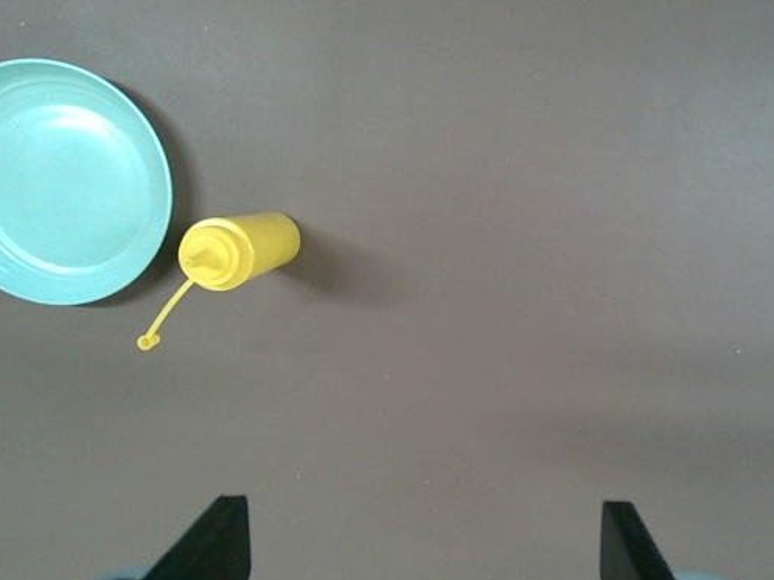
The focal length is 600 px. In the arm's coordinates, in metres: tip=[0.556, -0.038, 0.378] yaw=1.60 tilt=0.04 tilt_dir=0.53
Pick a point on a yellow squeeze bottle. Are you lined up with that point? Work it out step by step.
Yellow squeeze bottle: at (226, 252)
Where the gripper would land: (446, 299)
Error right in the picture: about -0.138 m
Error up in the picture: about 0.054 m
Picture right, in the arm's axes = (cos(yaw), sin(yaw)) = (cos(1.60), sin(1.60)) = (-0.029, 1.000)
Picture up, in the arm's axes = (-sin(yaw), cos(yaw)) = (-1.000, -0.029)
Move = error right * picture right + error up * picture up = -0.138 * (-0.029, 1.000) + 0.054 * (-1.000, -0.029) = (-0.050, -0.140) m
New position = tip + move = (0.556, -0.038) + (-0.050, -0.140) = (0.506, -0.178) m
Length of the move = sqrt((-0.050)^2 + (-0.140)^2) = 0.149 m
Lined up (within 0.02 m)? 0.149 >= 0.02, so no
